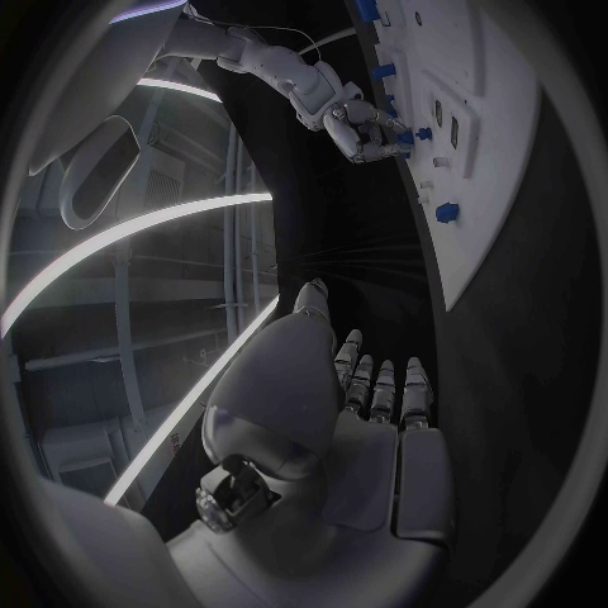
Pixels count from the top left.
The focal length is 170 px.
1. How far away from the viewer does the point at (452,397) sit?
Around 0.16 metres.
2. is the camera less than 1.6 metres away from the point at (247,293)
No.
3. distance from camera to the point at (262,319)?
Around 1.84 metres.
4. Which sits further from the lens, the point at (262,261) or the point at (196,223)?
The point at (262,261).
